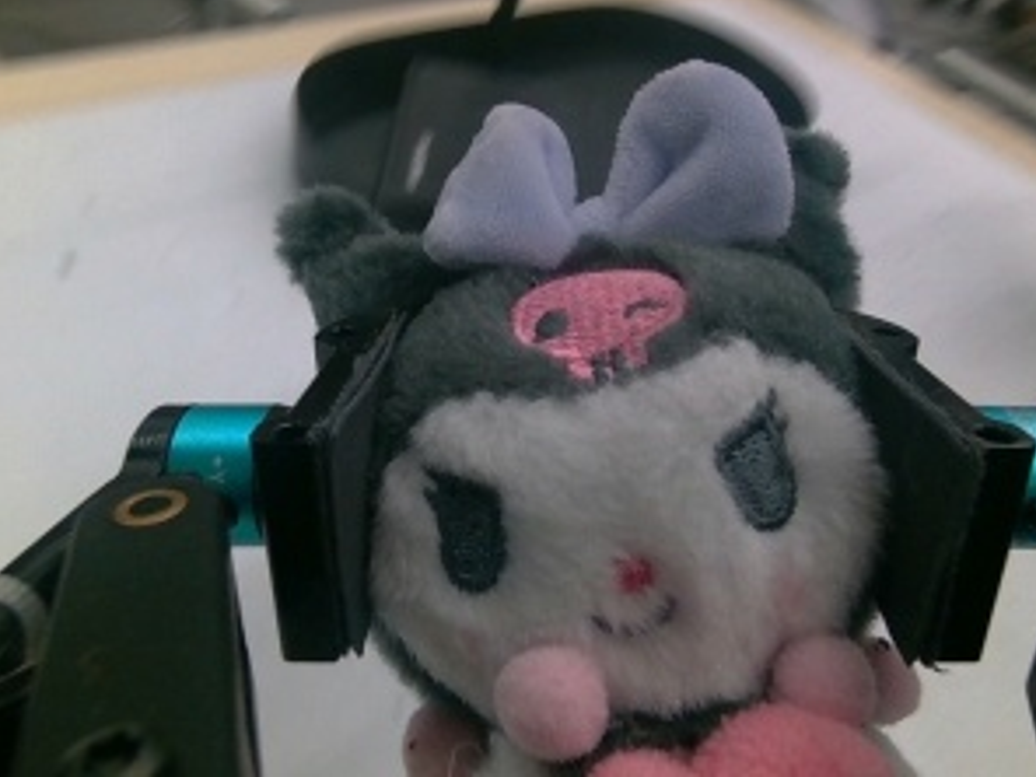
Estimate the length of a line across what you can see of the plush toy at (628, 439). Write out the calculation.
Physical size ≈ 5.5 cm
Endpoints: (371, 474), (857, 409)
Apparent size = sqrt((857 - 371)^2 + (474 - 409)^2) = 490 px
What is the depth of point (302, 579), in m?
0.078
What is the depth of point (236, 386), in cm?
24.3
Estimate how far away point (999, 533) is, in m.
0.074
